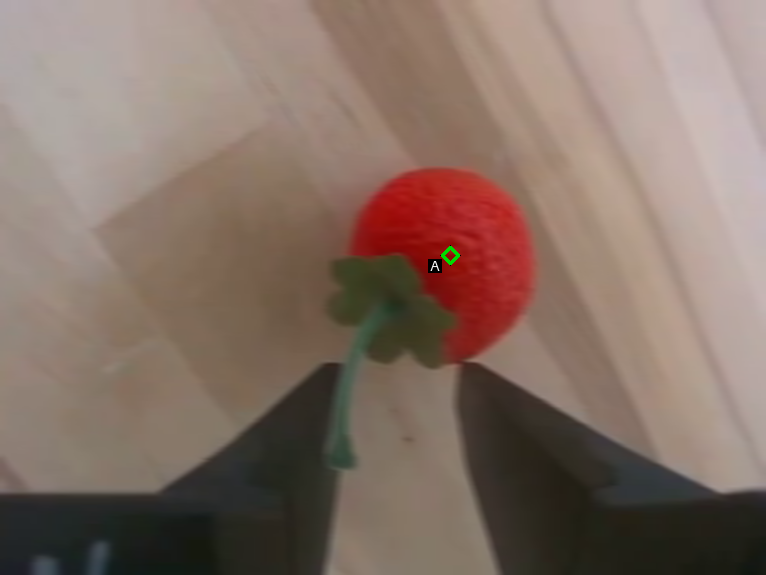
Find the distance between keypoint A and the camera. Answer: The depth is 94 millimetres.
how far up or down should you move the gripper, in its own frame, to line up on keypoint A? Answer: Nudge it 29 millimetres up.
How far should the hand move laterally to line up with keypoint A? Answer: Just about 6 millimetres to the right.
